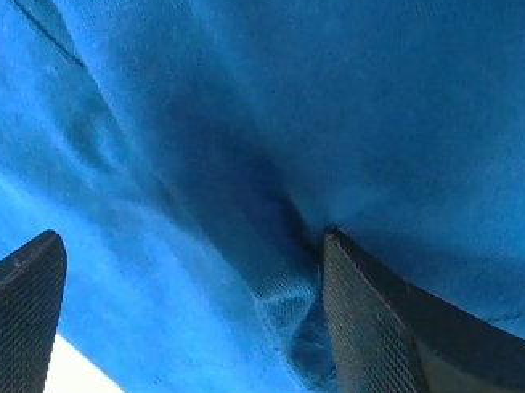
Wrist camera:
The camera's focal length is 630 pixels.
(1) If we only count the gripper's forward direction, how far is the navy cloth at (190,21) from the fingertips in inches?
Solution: 0.7 inches.
